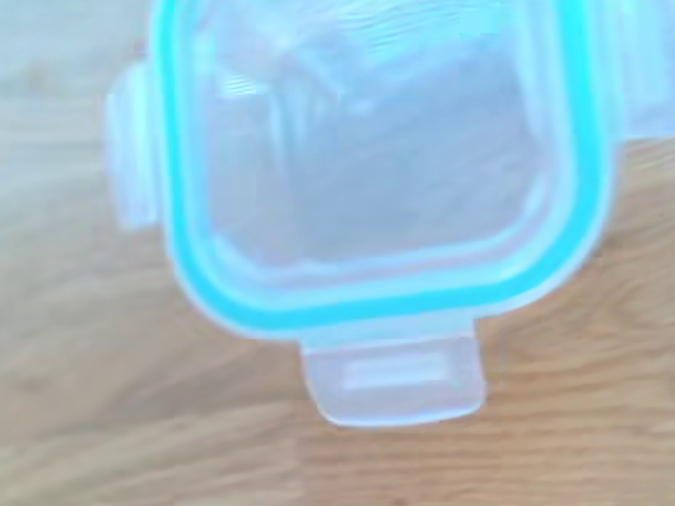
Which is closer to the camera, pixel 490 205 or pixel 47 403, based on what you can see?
pixel 490 205

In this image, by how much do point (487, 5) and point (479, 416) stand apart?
13.9cm

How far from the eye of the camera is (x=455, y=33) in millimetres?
262

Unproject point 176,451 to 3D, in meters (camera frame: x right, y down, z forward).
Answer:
(-0.061, 0.076, 0.294)

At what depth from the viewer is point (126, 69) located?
0.310m

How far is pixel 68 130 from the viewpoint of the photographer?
31.8cm

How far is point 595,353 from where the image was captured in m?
0.248

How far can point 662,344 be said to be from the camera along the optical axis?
0.794 feet

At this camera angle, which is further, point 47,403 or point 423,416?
point 47,403

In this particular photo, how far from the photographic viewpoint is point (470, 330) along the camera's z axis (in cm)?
25.7

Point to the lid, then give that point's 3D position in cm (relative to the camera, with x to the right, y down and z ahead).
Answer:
(376, 149), at (1.4, -3.7, 27.2)

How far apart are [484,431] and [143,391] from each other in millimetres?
132

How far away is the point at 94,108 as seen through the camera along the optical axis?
314 millimetres

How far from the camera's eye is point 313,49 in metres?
0.278

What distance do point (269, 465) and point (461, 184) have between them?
0.124m

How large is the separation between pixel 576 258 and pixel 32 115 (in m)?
0.227

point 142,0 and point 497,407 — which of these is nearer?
point 497,407

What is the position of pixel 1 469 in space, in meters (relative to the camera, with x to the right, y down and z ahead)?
(-0.137, 0.089, 0.319)
